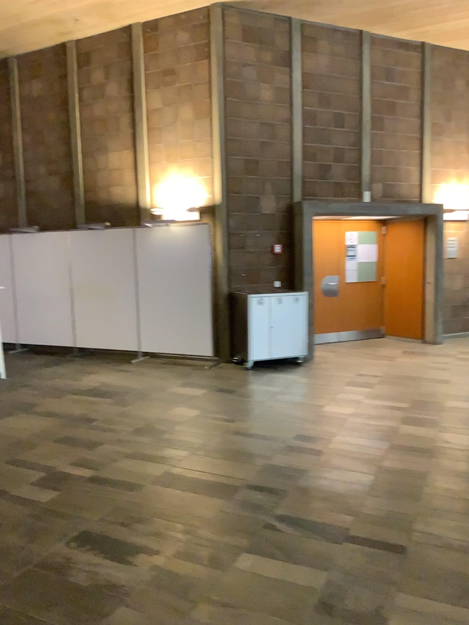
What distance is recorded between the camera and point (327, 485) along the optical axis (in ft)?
11.1

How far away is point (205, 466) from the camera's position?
3.72m

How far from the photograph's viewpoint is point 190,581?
2.41 meters

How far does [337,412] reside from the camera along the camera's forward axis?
16.0 feet

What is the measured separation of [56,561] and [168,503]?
76cm

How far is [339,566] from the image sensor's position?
8.21 ft

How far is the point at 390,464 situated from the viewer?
12.1 feet

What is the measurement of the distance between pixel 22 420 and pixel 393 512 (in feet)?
11.4

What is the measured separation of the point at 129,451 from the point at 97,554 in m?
1.39

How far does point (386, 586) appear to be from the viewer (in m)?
2.35

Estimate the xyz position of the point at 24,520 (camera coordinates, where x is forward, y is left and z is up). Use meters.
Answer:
(3.02, 1.22, -1.21)

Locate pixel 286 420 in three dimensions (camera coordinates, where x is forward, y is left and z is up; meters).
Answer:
(4.72, -0.45, -0.99)

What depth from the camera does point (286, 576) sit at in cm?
244

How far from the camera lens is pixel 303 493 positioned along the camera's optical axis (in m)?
3.28

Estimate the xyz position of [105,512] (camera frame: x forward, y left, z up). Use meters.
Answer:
(3.08, 0.77, -1.19)
